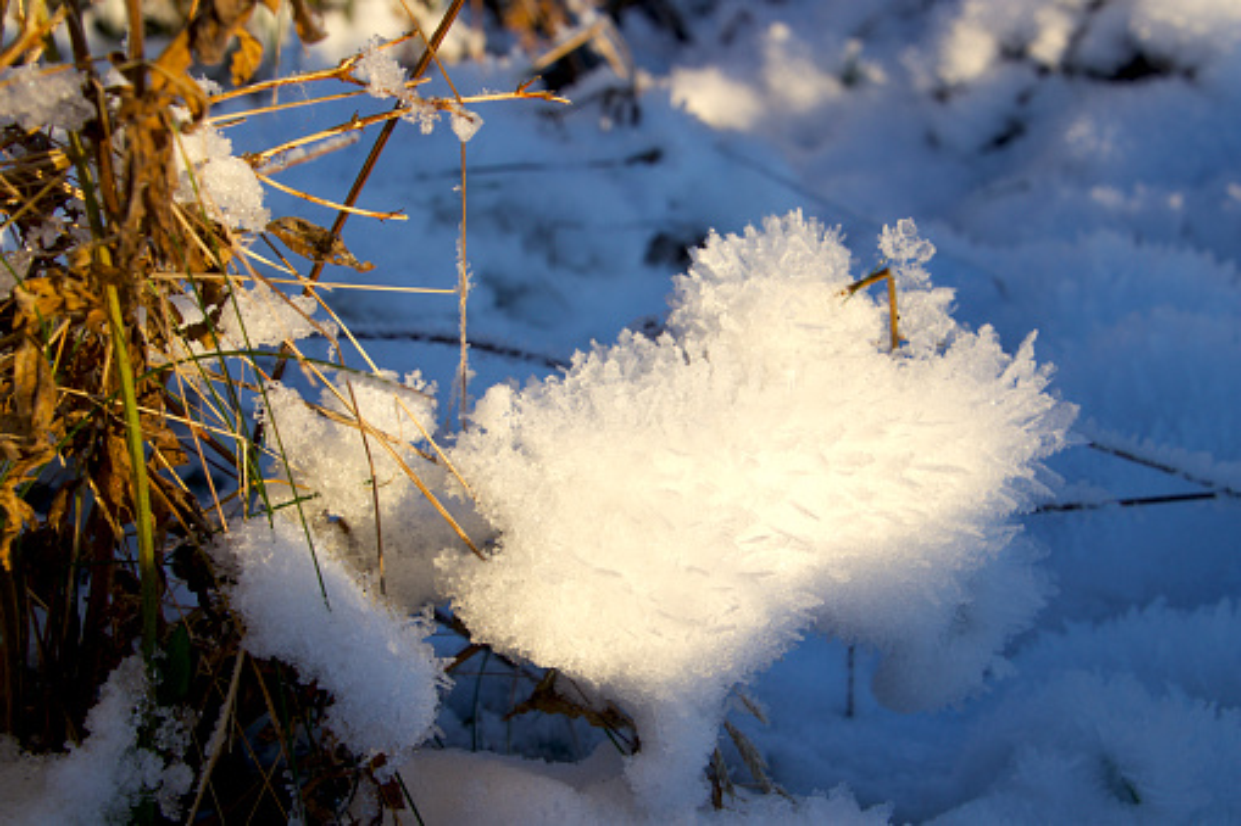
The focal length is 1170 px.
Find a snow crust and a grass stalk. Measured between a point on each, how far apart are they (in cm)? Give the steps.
Snow crust: pixel (759, 495), depth ≈ 33.7 cm
Grass stalk: pixel (137, 481), depth ≈ 28.6 cm
Offset in the image plane ≈ 15.8 cm
Depth offset = 33.7 − 28.6 = 5.1 cm
Distance = √(offset in the image plane² + depth offset²) = √(15.8² + 5.1²) = 16.6 cm
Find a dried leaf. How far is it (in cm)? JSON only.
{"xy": [315, 242], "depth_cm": 34.3}
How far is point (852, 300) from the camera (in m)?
0.376
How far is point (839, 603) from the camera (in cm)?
35.0
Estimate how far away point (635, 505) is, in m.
0.332
